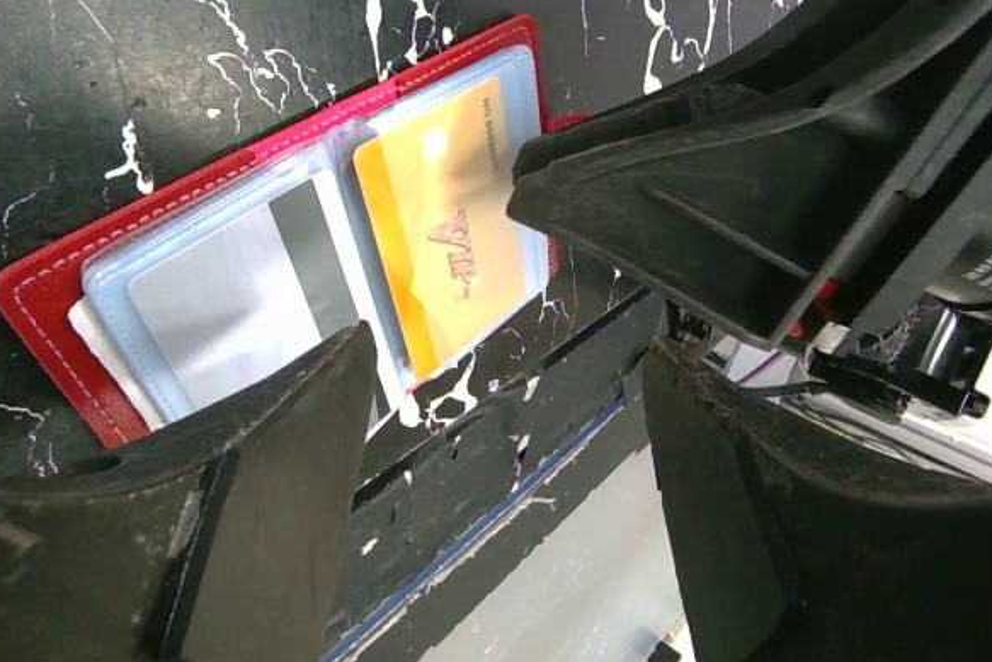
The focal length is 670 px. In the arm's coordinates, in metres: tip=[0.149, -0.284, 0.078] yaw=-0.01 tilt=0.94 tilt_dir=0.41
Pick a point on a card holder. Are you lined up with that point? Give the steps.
Card holder: at (39, 291)
Going straight down, the gripper lands at: (353, 270)
Error right in the picture ~ -0.066 m
Error up in the picture ~ 0.022 m (measured parallel to the ground, though from here the point appears below the landing spot)
Picture right, in the arm's axes = (cos(yaw), sin(yaw)) = (cos(-0.01), sin(-0.01)) = (1.000, -0.010)
Picture up, in the arm's axes = (-sin(yaw), cos(yaw)) = (0.010, 1.000)
Move = error right * picture right + error up * picture up = -0.066 * (1.000, -0.010) + 0.022 * (0.010, 1.000) = (-0.066, 0.023) m
Goal = tip + move = (0.149, -0.284) + (-0.066, 0.023) = (0.083, -0.261) m
Distance to move = sqrt((-0.066)**2 + 0.023**2) = 0.070 m
Lined up (within 0.02 m)? 0.070 >= 0.02, so no
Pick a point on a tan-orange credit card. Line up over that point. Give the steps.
Tan-orange credit card: at (436, 172)
Going straight down, the gripper lands at: (353, 270)
Error right in the picture ~ 0.032 m
Error up in the picture ~ 0.017 m
Picture right, in the arm's axes = (cos(yaw), sin(yaw)) = (cos(-0.01), sin(-0.01)) = (1.000, -0.010)
Picture up, in the arm's axes = (-sin(yaw), cos(yaw)) = (0.010, 1.000)
Move = error right * picture right + error up * picture up = 0.032 * (1.000, -0.010) + 0.017 * (0.010, 1.000) = (0.032, 0.017) m
Goal = tip + move = (0.149, -0.284) + (0.032, 0.017) = (0.181, -0.267) m
Distance to move = sqrt(0.032**2 + 0.017**2) = 0.036 m
Lined up to begin with (within 0.02 m)? 0.036 >= 0.02, so no
